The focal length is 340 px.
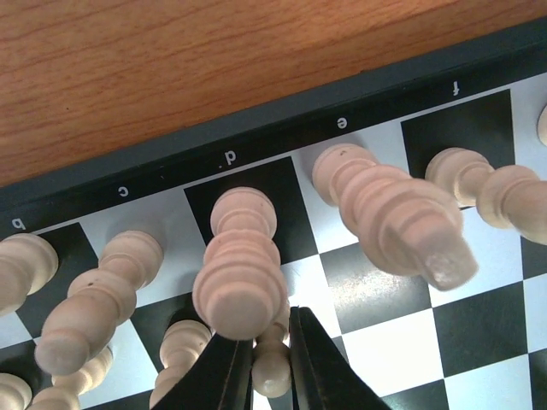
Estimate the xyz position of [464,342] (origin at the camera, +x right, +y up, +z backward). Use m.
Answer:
(0.068, -0.047, -0.116)

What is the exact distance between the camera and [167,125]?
0.104 m

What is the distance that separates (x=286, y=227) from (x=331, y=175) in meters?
0.024

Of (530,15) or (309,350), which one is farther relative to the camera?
(530,15)

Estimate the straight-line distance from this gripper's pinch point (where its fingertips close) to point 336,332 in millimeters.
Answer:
28

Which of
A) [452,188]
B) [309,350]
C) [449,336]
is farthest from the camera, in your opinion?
[449,336]

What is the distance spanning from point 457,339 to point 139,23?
0.144 metres

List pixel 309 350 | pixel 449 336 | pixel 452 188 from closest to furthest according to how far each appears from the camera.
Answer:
pixel 309 350, pixel 452 188, pixel 449 336

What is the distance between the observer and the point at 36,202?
9.2cm

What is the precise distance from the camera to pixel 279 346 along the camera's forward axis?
0.085 m

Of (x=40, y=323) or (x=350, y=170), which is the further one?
(x=40, y=323)

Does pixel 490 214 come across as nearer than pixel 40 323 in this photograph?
Yes

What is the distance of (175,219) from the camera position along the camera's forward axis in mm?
96

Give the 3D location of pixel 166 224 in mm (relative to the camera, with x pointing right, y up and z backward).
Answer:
(-30, -5, -96)

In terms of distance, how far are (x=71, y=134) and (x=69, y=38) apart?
1.08 inches

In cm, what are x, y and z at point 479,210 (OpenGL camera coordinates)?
(4.8, -0.1, -7.6)

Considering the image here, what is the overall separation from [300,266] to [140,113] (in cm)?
6.8

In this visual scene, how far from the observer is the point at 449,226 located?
4.4cm

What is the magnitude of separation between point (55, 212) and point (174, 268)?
3.7 cm

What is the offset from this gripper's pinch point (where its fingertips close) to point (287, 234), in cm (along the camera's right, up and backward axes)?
(0.4, 2.6, -0.4)

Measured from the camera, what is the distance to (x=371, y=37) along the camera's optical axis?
3.94 inches

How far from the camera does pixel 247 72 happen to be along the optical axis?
0.101 metres

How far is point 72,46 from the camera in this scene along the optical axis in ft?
0.314

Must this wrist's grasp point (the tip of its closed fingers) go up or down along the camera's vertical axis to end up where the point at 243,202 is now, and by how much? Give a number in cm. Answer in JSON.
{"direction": "up", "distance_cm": 3.6}

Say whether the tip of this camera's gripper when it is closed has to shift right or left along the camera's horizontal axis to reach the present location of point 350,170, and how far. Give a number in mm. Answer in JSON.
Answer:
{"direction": "right", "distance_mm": 18}

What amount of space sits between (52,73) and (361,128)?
91mm

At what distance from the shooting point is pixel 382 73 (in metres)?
0.089
